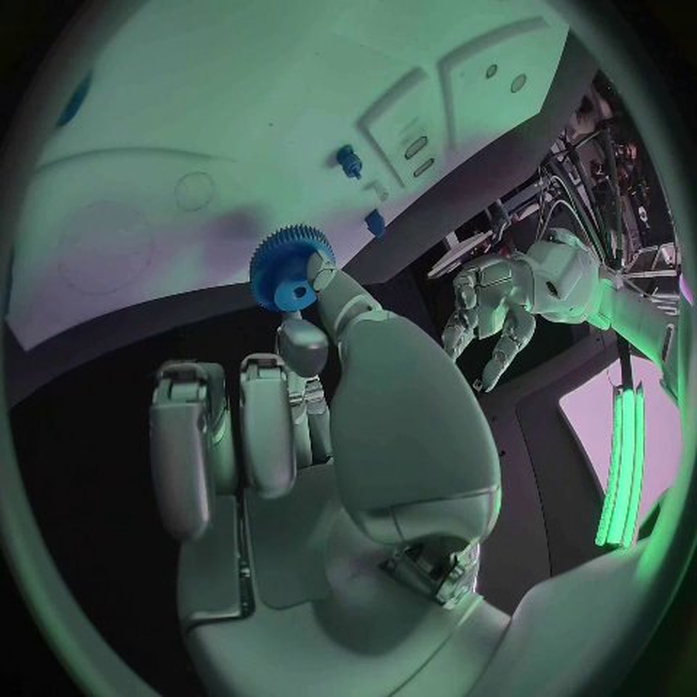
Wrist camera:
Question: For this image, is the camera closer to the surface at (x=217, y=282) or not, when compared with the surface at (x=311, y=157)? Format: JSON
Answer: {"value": false}

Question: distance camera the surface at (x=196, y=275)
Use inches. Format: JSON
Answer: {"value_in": 5}

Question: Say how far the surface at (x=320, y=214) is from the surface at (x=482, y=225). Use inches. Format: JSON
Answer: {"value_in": 61}

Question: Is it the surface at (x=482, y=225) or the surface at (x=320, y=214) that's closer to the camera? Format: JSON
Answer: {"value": "surface at (x=320, y=214)"}

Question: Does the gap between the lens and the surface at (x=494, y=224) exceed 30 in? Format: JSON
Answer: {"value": true}

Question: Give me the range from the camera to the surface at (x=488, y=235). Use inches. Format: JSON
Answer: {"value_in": 42}

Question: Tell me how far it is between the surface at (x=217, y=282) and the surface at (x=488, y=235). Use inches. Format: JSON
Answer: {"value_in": 62}

